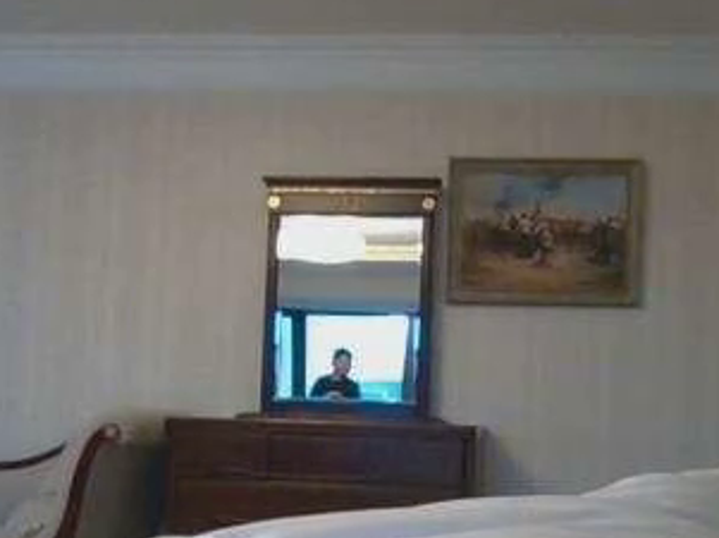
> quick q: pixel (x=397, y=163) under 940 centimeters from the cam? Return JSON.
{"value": true}
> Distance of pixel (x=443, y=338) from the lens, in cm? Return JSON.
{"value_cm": 384.6}
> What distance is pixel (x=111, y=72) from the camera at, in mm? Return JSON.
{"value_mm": 4301}
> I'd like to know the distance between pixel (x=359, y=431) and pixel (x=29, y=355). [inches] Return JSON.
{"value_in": 63.8}
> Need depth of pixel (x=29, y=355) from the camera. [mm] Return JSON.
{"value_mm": 4175}
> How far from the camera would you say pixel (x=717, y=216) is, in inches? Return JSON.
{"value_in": 146.0}
